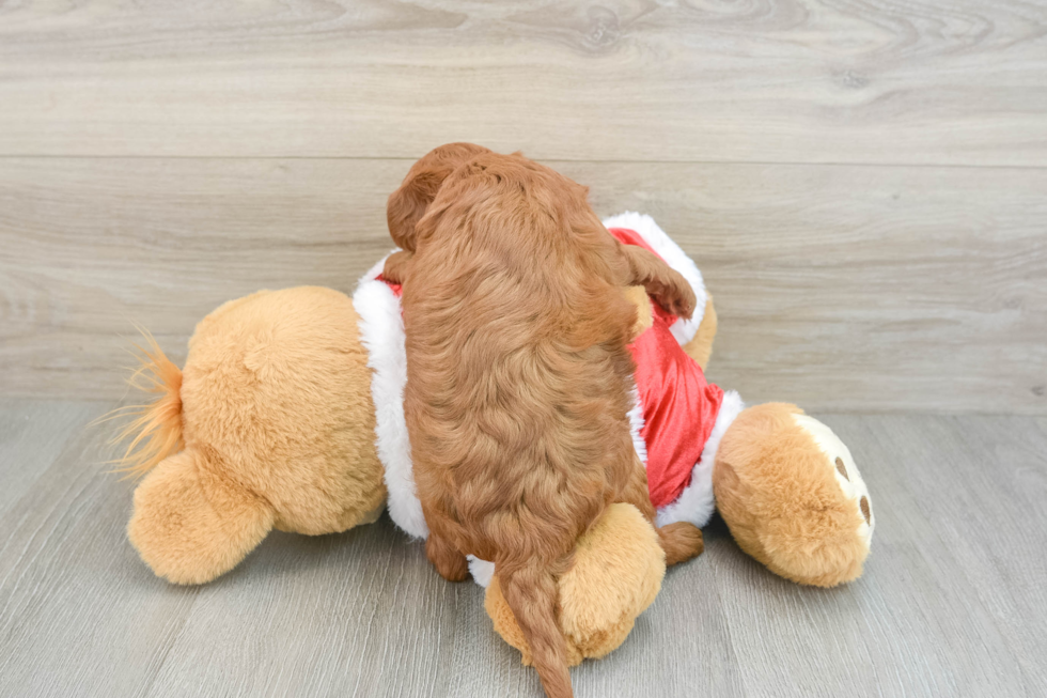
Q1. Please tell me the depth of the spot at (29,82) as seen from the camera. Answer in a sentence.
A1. I'd say 621mm.

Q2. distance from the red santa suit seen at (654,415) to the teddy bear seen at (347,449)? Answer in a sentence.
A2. They're about 176mm apart.

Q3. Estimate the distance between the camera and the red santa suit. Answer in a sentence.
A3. I'd say 544mm.

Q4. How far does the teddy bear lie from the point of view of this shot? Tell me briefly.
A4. About 523mm.

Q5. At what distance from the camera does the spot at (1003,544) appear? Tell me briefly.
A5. 584mm or so.

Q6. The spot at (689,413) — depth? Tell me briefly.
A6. Looks like 555mm.

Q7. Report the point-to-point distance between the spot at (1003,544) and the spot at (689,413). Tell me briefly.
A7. 218mm or so.

